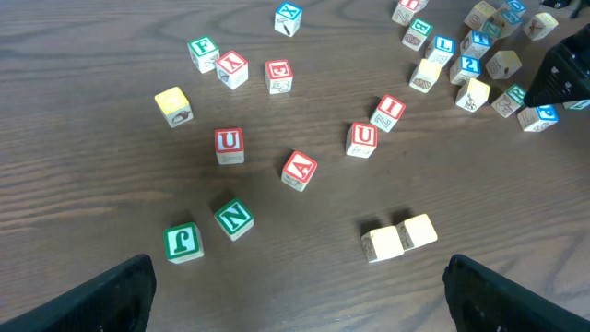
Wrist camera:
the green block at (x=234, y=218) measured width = 0.030 m
